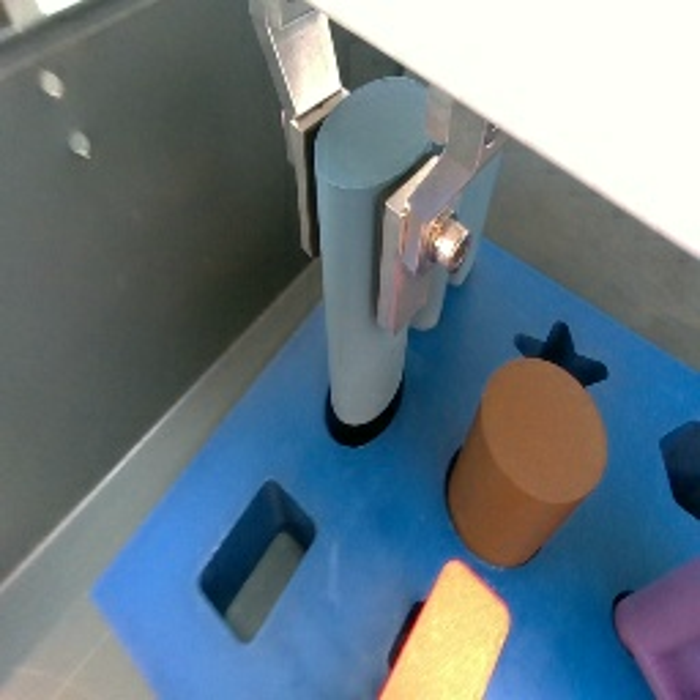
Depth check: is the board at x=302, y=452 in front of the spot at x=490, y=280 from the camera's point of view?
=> yes
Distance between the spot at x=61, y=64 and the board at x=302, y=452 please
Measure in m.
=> 0.157
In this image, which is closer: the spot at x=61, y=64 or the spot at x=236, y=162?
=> spot at x=61, y=64
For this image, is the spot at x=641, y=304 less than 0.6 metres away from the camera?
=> yes
